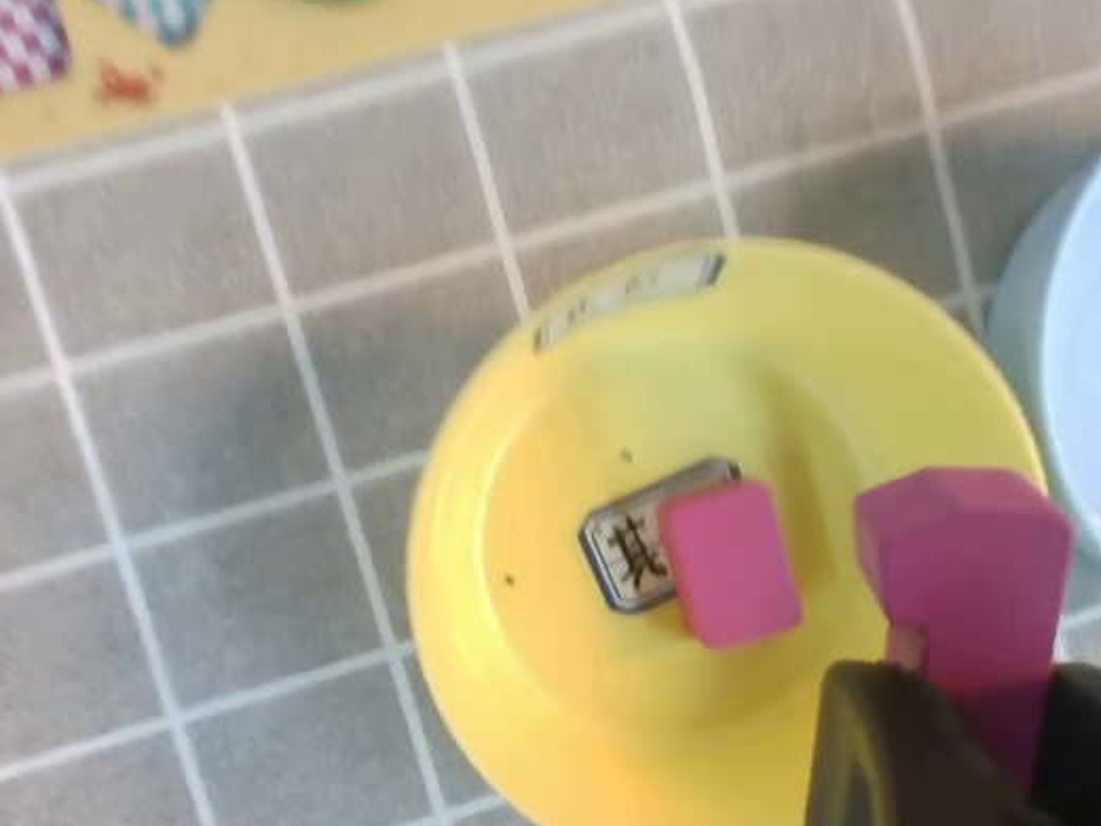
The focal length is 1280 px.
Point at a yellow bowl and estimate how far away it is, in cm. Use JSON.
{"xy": [778, 358], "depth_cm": 27.1}
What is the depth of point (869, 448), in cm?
27.2
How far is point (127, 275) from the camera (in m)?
0.27
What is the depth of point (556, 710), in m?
0.28
